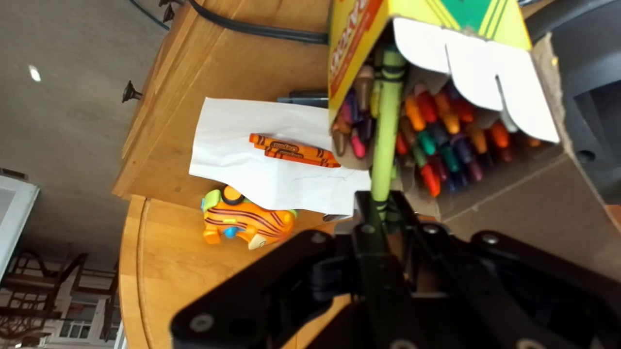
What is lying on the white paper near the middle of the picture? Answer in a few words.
An orange crayon
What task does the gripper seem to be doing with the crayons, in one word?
Sorting
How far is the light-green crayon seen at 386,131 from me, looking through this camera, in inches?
approx. 5.4 inches
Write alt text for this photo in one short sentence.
A black gripper holds a light green crayon by an open crayon box, above a wooden table with a colorful toy and a sheet of paper.
